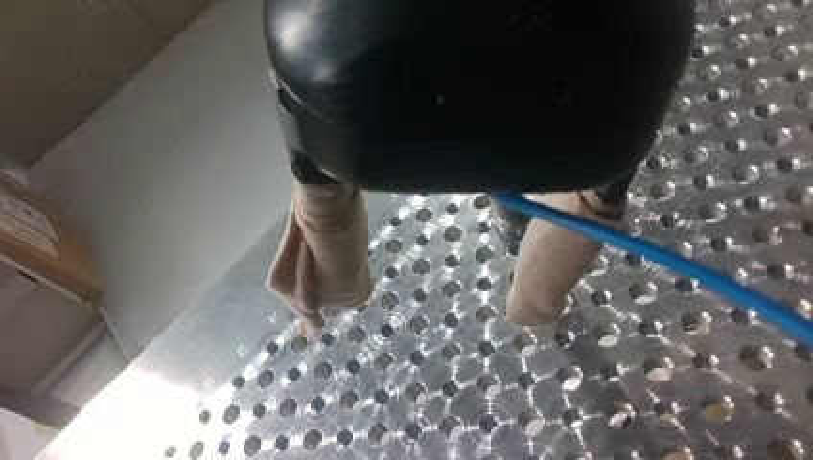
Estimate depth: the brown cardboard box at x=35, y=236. It's roughly 134.5 cm from the lens.
